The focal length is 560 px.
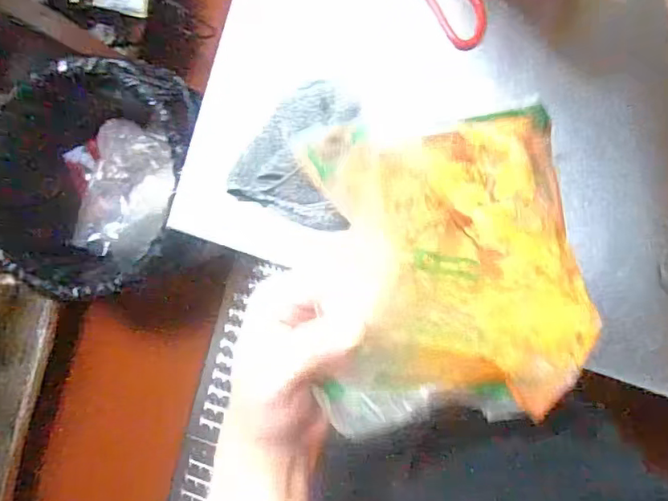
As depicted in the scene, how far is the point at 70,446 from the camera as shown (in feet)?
5.133

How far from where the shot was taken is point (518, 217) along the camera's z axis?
1.202ft

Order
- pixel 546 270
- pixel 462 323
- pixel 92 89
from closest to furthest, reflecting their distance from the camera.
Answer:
1. pixel 462 323
2. pixel 546 270
3. pixel 92 89

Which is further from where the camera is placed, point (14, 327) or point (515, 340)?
point (14, 327)

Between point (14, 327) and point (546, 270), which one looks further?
point (14, 327)

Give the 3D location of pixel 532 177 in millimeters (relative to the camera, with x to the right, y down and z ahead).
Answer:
(139, -51, 388)

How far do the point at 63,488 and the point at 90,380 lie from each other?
286 millimetres

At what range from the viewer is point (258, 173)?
601 mm

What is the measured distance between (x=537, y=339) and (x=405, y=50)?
1.278 feet

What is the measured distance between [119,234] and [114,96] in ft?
1.001

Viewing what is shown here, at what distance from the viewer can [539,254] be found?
36.8 centimetres

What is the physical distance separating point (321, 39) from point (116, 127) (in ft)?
2.652

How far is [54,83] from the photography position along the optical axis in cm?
122.1

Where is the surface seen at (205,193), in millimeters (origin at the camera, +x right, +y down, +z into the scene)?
(-150, -66, 657)

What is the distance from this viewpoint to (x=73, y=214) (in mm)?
1238

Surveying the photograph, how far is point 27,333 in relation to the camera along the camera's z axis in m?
1.406

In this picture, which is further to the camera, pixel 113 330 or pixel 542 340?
pixel 113 330

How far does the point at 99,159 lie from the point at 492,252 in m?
1.121

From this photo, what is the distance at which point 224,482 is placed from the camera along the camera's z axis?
0.349m

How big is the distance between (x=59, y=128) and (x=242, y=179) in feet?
2.698

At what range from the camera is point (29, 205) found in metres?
1.205

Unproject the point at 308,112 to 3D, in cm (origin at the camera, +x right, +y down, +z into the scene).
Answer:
(-2.6, -14.4, 58.6)

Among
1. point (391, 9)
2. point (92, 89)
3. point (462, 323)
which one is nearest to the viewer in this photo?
point (462, 323)
